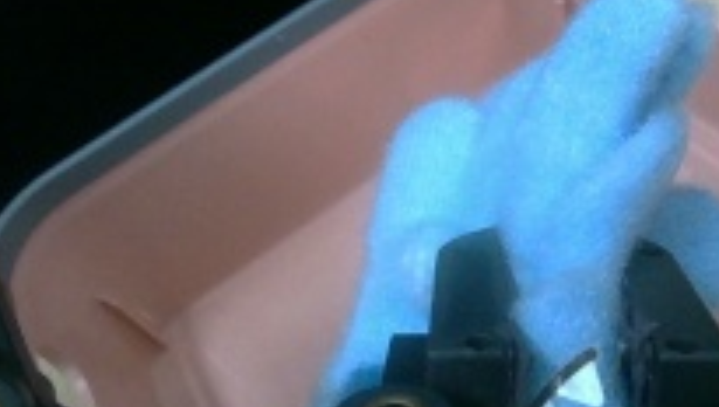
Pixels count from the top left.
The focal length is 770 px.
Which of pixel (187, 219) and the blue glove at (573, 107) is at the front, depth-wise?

The blue glove at (573, 107).

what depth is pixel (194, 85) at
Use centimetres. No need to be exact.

Around 30 cm.

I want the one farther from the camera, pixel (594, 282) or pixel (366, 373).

Looks like pixel (366, 373).

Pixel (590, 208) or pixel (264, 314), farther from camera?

Pixel (264, 314) is deeper.

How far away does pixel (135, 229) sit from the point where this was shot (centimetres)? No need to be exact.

Pixel (135, 229) sits about 32 cm away.

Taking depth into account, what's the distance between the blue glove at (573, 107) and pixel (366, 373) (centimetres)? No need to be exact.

4 cm

